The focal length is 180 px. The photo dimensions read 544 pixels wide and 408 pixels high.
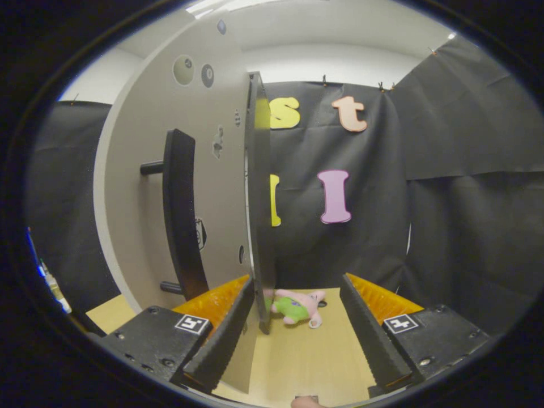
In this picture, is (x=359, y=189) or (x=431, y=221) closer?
(x=431, y=221)

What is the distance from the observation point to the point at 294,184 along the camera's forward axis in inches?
37.22

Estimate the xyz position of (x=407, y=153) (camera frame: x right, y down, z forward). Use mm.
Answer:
(674, -305, 703)

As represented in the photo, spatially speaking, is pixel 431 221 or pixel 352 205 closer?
pixel 431 221

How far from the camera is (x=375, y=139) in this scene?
0.778 m

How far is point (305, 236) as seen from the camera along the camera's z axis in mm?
963

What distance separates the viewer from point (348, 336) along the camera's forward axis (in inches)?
17.25

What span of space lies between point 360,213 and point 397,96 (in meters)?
0.825

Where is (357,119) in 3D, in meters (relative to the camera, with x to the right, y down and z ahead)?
(0.439, -0.528, 0.798)

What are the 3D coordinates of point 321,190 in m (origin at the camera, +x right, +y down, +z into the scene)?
(0.249, -0.079, 0.911)

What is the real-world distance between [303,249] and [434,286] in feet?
2.506

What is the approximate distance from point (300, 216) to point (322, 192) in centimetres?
18.8

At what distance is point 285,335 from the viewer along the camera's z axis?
49.5 centimetres

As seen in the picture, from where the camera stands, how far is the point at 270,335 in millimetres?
499

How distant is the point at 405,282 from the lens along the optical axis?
0.717 metres

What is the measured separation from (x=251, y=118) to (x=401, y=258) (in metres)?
1.026

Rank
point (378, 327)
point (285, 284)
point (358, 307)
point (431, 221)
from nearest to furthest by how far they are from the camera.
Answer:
point (378, 327) → point (358, 307) → point (431, 221) → point (285, 284)

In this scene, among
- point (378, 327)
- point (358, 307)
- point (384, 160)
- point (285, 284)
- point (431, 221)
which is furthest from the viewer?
point (285, 284)

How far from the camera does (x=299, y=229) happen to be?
38.05 inches

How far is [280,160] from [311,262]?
66.7cm

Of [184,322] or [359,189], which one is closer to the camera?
[184,322]

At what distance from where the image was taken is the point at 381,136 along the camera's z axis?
771 millimetres

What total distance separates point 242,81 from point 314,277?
1.109 metres
